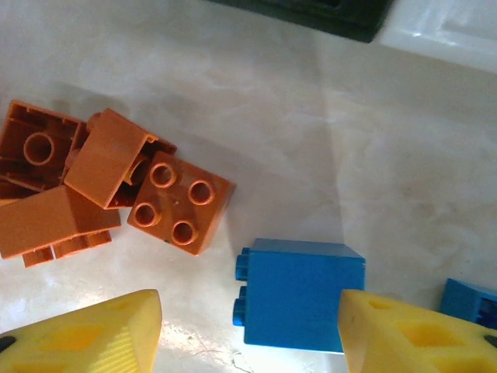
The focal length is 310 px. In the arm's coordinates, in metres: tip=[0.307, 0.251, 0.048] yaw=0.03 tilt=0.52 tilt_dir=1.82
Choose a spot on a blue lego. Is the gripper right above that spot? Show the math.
Blue lego: pixel (285, 307)
Spot straight below the gripper: (253, 297)
Error right in the picture ~ 0.010 m
Error up in the picture ~ -0.003 m
Picture right, in the arm's axes = (cos(yaw), sin(yaw)) = (cos(0.03), sin(0.03)) = (1.000, 0.030)
Picture up, in the arm's axes = (-sin(yaw), cos(yaw)) = (-0.030, 1.000)
Move = error right * picture right + error up * picture up = 0.010 * (1.000, 0.030) + (-0.003) * (-0.030, 1.000) = (0.010, -0.003) m
New position = tip + move = (0.307, 0.251) + (0.010, -0.003) = (0.317, 0.248) m
Distance to move = sqrt(0.010**2 + (-0.003)**2) = 0.010 m
Lined up (within 0.02 m)? 0.010 < 0.02, so yes
